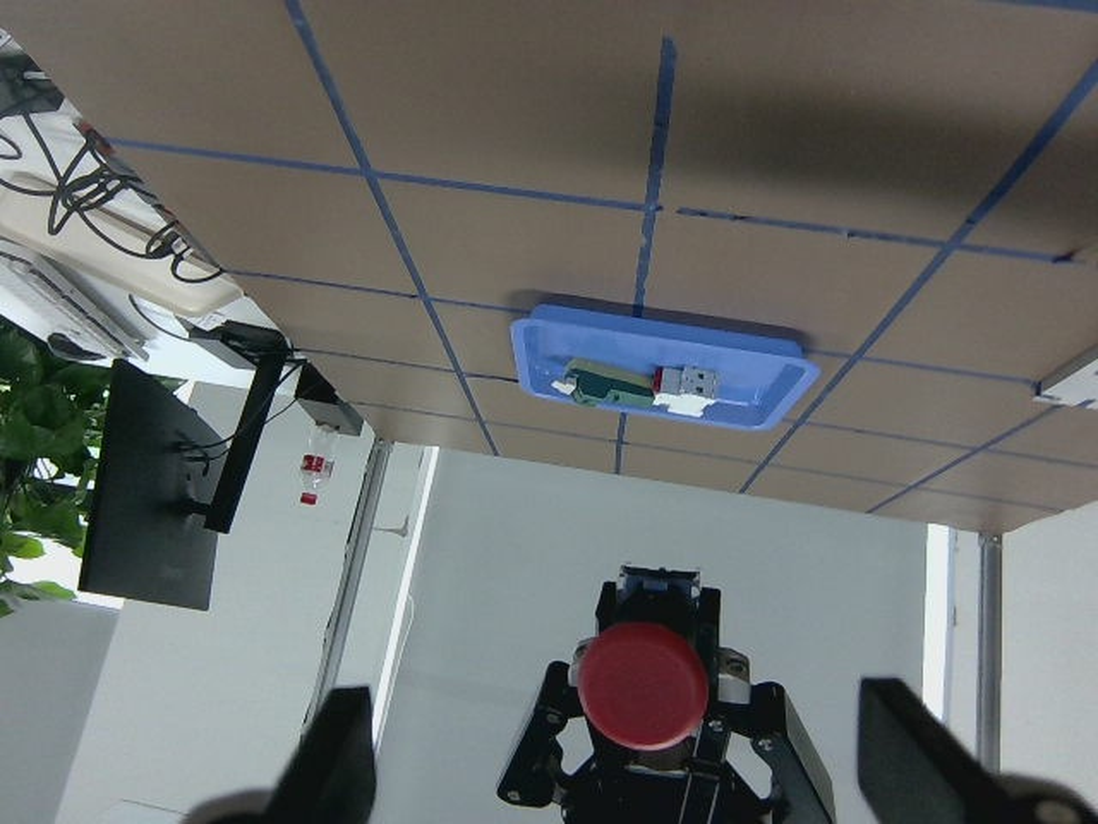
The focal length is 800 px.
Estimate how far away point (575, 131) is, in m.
0.573
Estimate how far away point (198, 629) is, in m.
2.638
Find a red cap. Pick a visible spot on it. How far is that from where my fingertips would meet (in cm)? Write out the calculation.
Where the fingertips would meet: at (611, 699), depth ≈ 16.0 cm
Red cap: at (642, 677), depth ≈ 26.7 cm
Ahead = object depth - fingertip depth = 26.7 - 16.0 = 10.7 cm
Right of the fingertips ≈ 1.8 cm
Down from the fingertips ≈ 3.1 cm
Total distance = √(ahead² + right² + down²) = √(10.7² + 1.8² + 3.1²) = 11.3 cm
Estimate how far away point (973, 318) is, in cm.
73.2
